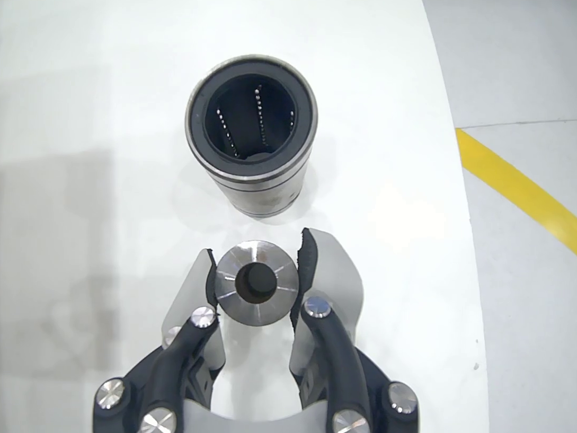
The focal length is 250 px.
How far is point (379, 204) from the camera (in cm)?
15.3
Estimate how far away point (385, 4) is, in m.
0.157
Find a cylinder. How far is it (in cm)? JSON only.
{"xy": [251, 113], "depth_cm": 11.6}
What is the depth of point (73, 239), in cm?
17.3
